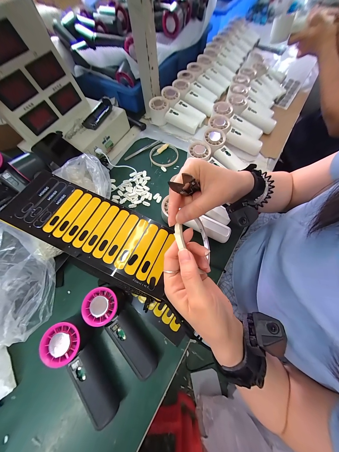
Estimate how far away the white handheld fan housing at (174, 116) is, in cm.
45.2
